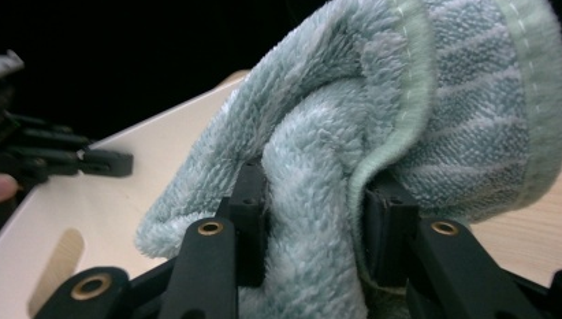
**Question:** what is distance of the towel at pixel x=375, y=119 to the camera
A rough figure will do.
**Answer:** 8 centimeters

**Question:** From the camera, how far is the surface at x=297, y=58? A rough figure will do.
**Answer:** 8 centimeters

**Question:** Depth to the surface at x=287, y=233, please. A rough figure will do.
**Answer:** 8 centimeters

**Question:** Looking at this photo, what's the depth of the surface at x=212, y=227? A rough figure will do.
**Answer:** 7 centimeters

**Question:** please estimate depth for the surface at x=547, y=169
A rough figure will do.
**Answer:** 8 centimeters

**Question:** Say the depth of the surface at x=63, y=229. A rough figure will do.
**Answer:** 25 centimeters

**Question:** Could you work out the distance between the surface at x=287, y=233 and the towel at pixel x=375, y=119? A rough figure will do.
**Answer:** 4 centimeters

**Question:** Estimate depth: the surface at x=549, y=121. A rough figure will do.
**Answer:** 7 centimeters

